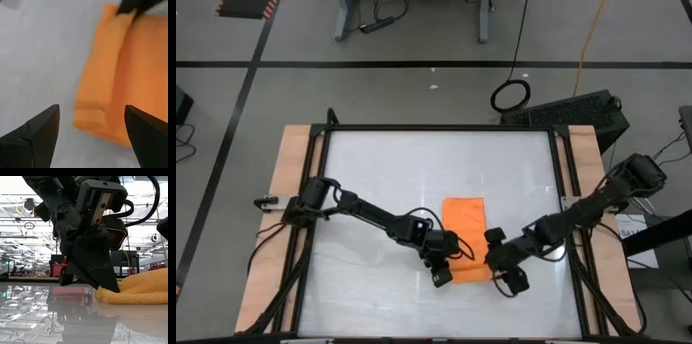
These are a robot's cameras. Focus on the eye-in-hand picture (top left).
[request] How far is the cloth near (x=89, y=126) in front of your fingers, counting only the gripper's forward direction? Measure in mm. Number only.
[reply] 24
